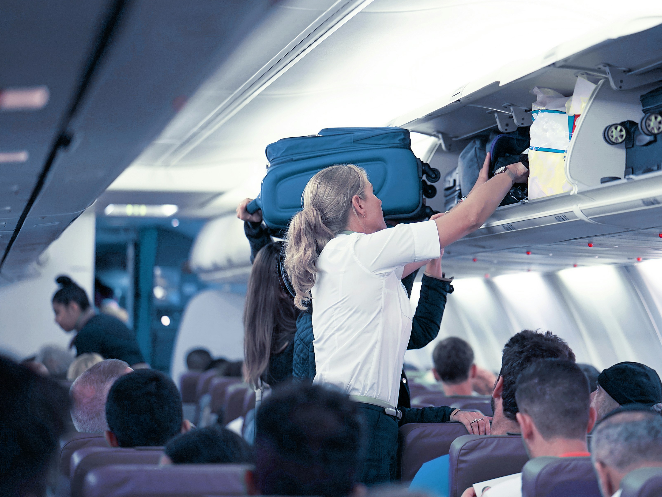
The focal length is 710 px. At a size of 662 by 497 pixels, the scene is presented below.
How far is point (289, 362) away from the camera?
151 inches

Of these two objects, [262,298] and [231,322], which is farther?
[231,322]

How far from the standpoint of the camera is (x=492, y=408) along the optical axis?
3.79 meters

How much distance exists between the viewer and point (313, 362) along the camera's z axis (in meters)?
3.11

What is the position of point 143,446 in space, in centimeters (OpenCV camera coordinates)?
(-71, 75, 272)

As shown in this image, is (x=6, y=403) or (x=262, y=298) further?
(x=262, y=298)

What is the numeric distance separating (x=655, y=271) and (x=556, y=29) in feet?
8.03

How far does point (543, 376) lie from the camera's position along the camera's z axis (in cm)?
233

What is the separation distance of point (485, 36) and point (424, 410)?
2820 mm

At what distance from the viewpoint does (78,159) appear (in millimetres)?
3538

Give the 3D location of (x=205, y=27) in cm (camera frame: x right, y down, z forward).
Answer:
(-33, -59, 191)

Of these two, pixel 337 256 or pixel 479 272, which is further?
pixel 479 272

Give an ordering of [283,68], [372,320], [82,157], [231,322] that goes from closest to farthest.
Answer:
[372,320] → [82,157] → [283,68] → [231,322]

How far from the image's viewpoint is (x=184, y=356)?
514 inches

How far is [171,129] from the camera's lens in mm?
7253

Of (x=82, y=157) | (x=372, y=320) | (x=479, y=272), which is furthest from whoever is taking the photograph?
(x=479, y=272)

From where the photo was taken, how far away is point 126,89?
2.45 m

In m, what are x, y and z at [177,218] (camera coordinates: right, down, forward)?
(-2.58, -0.50, 12.08)

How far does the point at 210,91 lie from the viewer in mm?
5931

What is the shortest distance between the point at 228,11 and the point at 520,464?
1.67 metres

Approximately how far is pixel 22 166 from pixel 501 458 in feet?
8.71

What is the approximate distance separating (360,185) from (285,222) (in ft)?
2.94

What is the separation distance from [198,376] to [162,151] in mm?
3087
